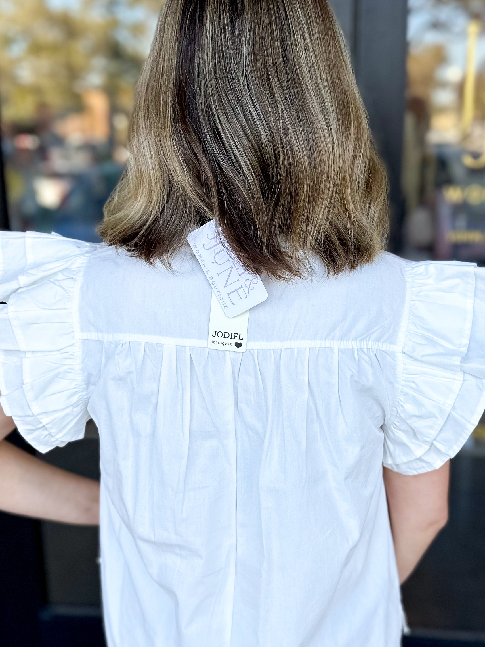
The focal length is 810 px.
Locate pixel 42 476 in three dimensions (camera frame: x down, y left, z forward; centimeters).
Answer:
(24, 31, 128)

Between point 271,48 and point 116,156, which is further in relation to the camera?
point 116,156

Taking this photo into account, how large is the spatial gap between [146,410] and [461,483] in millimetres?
1444

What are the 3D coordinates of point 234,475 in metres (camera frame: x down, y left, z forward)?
(0.18, 0.01, 0.95)

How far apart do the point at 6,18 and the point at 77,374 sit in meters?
2.61

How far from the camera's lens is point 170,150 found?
907mm

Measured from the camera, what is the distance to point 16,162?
11.5ft

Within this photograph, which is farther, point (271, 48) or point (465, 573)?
point (465, 573)

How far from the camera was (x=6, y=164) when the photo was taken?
2.25m

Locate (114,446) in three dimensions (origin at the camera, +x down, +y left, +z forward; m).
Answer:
(0.15, 0.16, 1.01)

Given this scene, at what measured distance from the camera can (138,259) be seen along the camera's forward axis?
3.09ft

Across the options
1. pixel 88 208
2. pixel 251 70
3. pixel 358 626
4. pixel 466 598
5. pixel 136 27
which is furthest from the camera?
pixel 136 27

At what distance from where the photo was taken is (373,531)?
107 centimetres

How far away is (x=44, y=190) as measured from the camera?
383cm

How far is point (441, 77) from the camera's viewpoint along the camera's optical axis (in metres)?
1.89

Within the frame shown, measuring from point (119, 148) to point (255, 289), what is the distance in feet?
13.5

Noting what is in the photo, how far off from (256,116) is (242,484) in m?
0.42

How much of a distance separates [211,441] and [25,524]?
4.72 ft

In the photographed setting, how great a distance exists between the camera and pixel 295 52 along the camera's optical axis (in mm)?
881

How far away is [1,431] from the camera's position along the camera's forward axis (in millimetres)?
1138

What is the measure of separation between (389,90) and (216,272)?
3.74ft

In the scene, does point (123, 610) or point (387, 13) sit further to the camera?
point (387, 13)

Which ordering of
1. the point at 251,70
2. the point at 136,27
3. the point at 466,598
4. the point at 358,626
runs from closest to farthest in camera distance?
the point at 251,70
the point at 358,626
the point at 466,598
the point at 136,27
